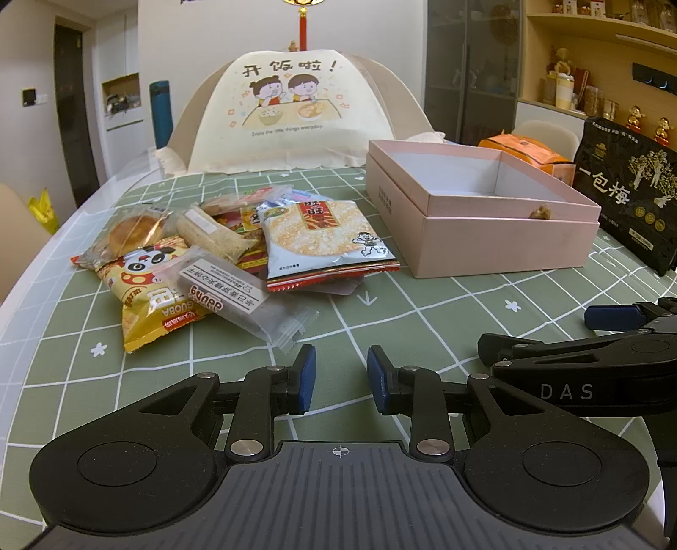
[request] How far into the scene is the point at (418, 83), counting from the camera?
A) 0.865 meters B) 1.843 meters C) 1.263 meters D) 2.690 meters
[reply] B) 1.843 meters
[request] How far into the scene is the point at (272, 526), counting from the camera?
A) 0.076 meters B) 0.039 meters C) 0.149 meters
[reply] B) 0.039 meters
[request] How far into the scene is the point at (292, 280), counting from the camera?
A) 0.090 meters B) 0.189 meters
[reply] B) 0.189 meters
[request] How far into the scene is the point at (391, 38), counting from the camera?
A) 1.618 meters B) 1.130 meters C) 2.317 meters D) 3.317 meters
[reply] A) 1.618 meters
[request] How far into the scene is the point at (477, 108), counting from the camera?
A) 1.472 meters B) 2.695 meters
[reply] A) 1.472 meters
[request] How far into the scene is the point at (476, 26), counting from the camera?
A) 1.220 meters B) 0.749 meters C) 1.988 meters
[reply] A) 1.220 meters
